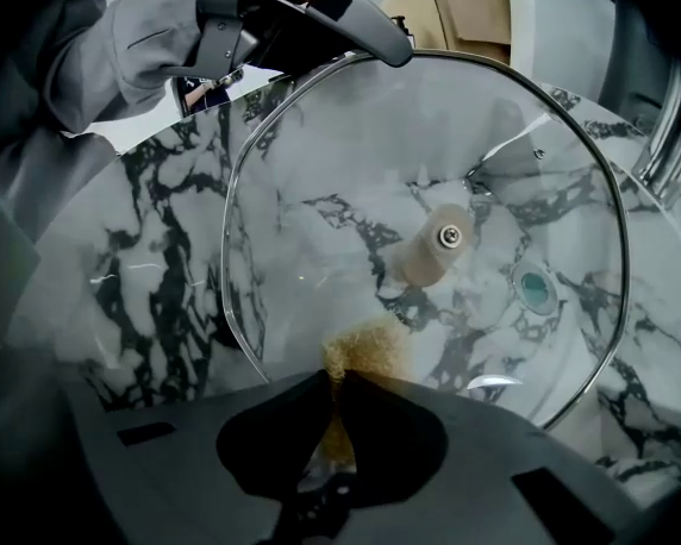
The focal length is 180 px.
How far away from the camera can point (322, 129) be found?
0.619 feet

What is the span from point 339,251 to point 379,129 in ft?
0.54

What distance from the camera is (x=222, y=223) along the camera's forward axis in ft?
0.41

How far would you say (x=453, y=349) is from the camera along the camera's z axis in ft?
0.40

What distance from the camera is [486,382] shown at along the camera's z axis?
0.10 m

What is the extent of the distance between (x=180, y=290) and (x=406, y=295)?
0.17 meters

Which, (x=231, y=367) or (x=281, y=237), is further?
(x=281, y=237)

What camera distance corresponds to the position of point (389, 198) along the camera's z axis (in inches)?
9.39

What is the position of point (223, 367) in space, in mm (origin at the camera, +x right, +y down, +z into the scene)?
(-79, 63, 98)

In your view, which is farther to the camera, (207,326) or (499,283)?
(499,283)

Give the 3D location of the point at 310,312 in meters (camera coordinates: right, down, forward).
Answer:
(-0.028, 0.037, 0.162)

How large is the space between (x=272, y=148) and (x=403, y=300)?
240 mm

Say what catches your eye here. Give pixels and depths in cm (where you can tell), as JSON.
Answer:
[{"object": "knob", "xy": [433, 251], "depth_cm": 11.0}, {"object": "glass pot lid", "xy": [344, 152]}]

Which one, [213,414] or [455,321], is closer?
[213,414]

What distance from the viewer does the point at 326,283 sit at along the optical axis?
0.18m

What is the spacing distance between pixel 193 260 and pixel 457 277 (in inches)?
8.40

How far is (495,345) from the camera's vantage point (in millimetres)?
113

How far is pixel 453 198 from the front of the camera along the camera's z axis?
0.719ft
